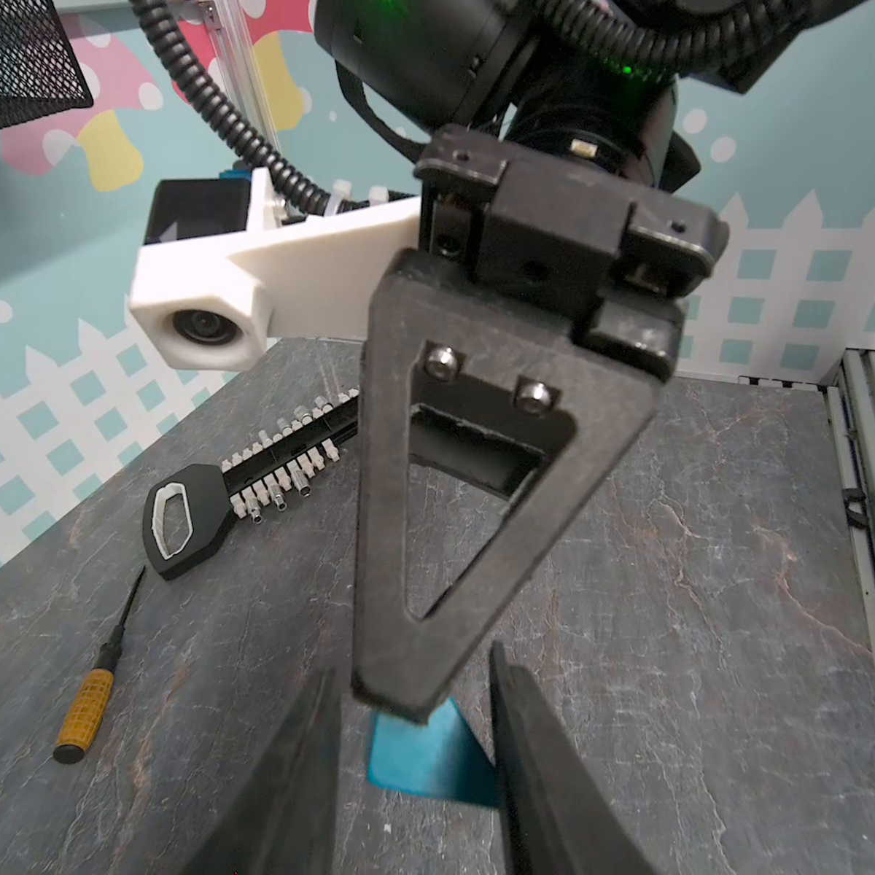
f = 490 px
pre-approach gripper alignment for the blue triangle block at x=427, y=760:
right 4 mm and down 10 mm
